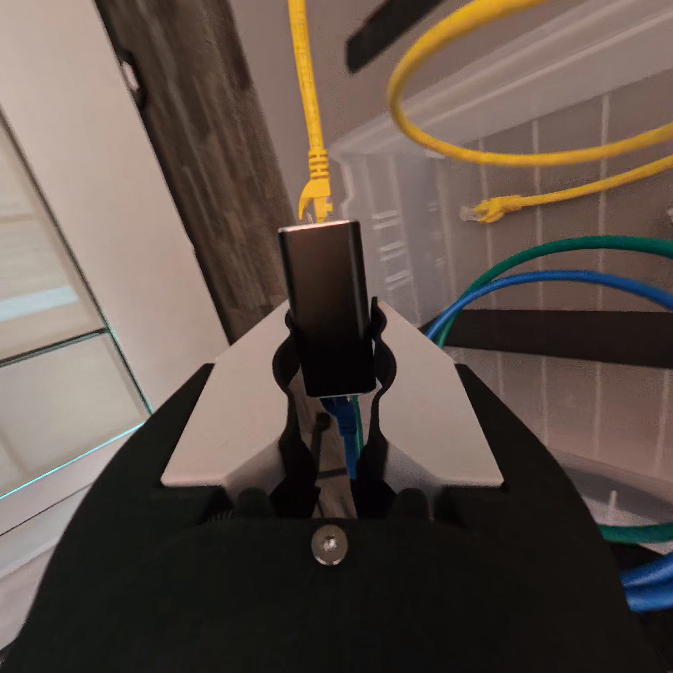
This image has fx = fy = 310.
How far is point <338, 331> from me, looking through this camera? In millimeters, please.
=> Roughly 111 millimeters.
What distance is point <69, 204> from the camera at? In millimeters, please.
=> Roughly 1933 millimeters.
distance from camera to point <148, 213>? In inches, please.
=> Roughly 86.5 inches.
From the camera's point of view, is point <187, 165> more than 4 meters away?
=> No.
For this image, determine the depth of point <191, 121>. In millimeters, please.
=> Roughly 1795 millimeters.
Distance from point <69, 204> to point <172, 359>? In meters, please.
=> Roughly 1.160 meters.
